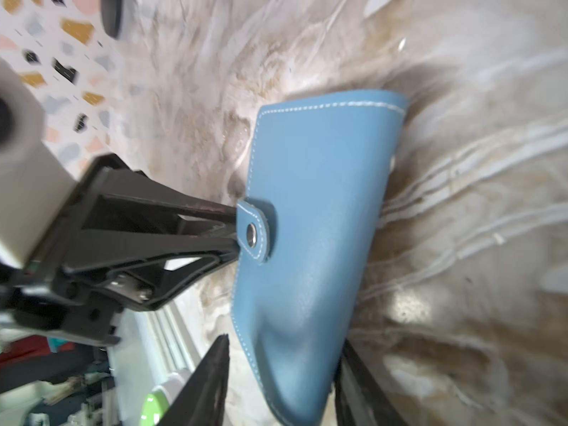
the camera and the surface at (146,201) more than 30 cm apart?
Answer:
no
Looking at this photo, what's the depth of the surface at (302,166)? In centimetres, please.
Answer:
8.3
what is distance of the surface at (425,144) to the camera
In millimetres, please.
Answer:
74
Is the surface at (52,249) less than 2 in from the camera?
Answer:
no
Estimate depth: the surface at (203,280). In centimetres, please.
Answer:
19.8
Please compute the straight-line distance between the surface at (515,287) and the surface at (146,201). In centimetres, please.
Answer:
15.4
